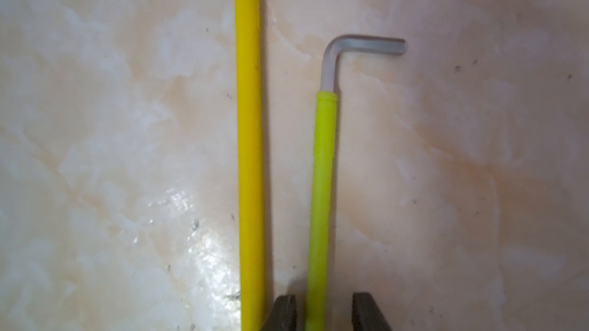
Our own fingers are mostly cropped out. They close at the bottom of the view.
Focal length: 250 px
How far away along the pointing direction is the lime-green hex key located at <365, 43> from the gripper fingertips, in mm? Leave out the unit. 47
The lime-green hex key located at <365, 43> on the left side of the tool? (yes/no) no
